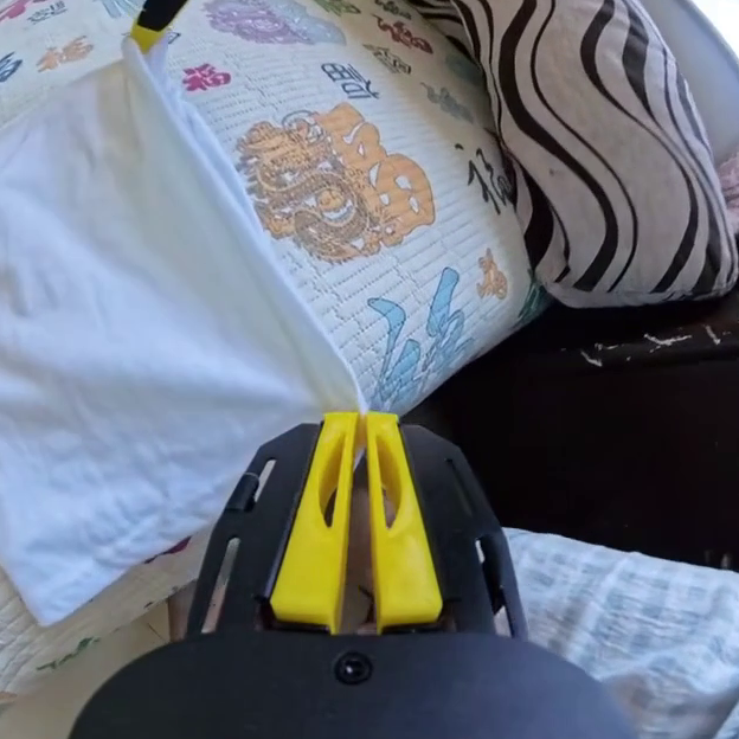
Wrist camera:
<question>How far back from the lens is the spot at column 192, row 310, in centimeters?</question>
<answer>Approx. 18.9 centimeters.</answer>
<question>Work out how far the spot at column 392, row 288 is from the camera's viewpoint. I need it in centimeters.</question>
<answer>Approx. 26.8 centimeters.</answer>
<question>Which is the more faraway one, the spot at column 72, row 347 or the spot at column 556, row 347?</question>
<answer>The spot at column 556, row 347.</answer>
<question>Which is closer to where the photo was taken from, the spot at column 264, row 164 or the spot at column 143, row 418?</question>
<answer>The spot at column 143, row 418.</answer>
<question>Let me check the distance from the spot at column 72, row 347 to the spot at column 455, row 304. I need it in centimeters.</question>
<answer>Approx. 30.7 centimeters.</answer>
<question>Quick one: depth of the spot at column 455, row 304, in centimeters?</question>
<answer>Approx. 31.1 centimeters.</answer>
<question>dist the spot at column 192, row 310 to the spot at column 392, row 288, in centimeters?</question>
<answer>Approx. 15.4 centimeters.</answer>
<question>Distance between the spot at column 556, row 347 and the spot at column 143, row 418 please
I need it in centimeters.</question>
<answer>Approx. 44.4 centimeters.</answer>
